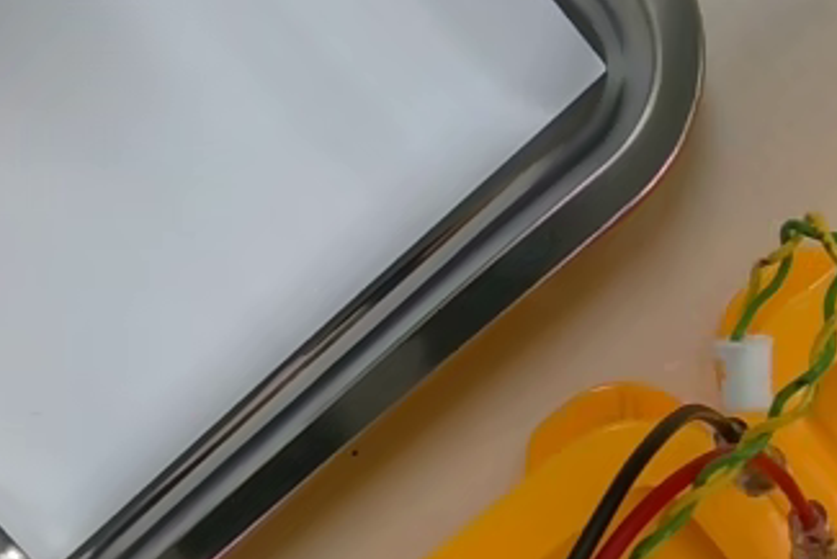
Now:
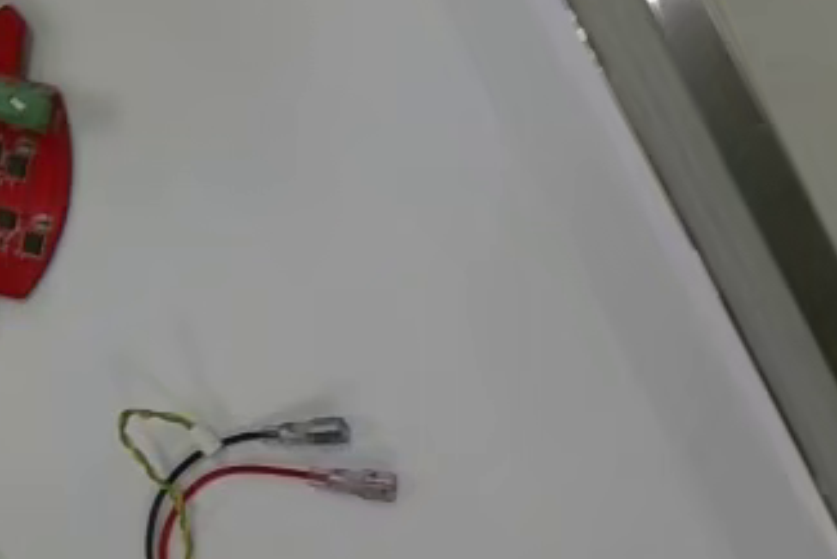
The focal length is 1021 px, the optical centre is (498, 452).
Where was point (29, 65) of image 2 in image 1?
out of view
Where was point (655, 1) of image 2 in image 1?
out of view
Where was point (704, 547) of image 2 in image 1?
out of view
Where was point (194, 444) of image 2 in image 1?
out of view
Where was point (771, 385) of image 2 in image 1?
out of view
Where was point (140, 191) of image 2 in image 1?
out of view
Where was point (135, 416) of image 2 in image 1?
out of view
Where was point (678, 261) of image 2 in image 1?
out of view
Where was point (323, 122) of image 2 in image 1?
out of view
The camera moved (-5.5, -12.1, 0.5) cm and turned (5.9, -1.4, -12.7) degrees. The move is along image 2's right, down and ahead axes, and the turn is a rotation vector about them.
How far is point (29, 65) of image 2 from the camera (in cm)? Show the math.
Same point in image 1: out of view, so can't triangulate
Depth by eye ≈ 25.1 cm
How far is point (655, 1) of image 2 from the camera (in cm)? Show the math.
Same point in image 1: out of view, so can't triangulate
Depth by eye ≈ 20.4 cm
